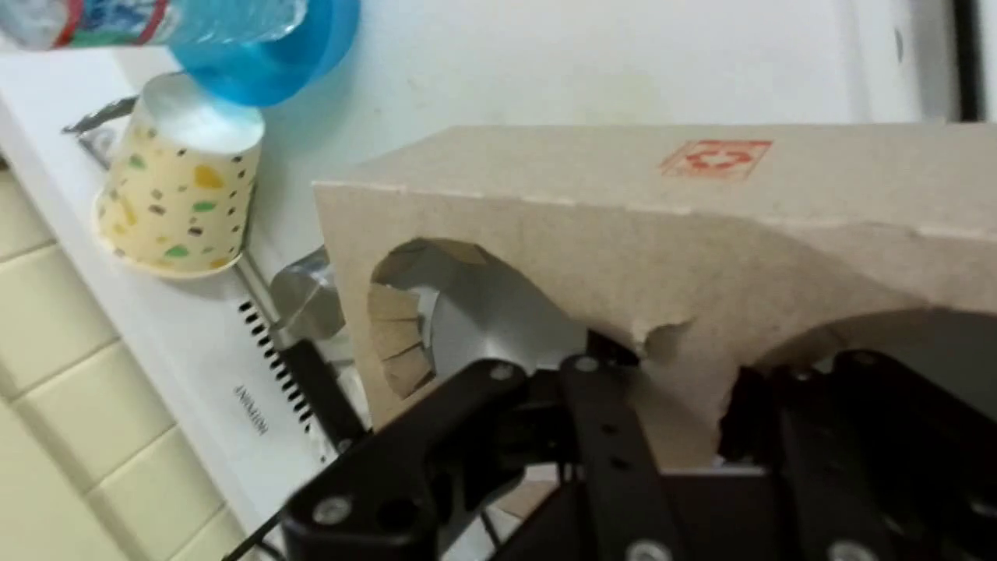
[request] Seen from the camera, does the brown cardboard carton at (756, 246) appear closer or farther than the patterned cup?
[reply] closer
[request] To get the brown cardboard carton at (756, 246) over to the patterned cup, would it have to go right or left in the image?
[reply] left
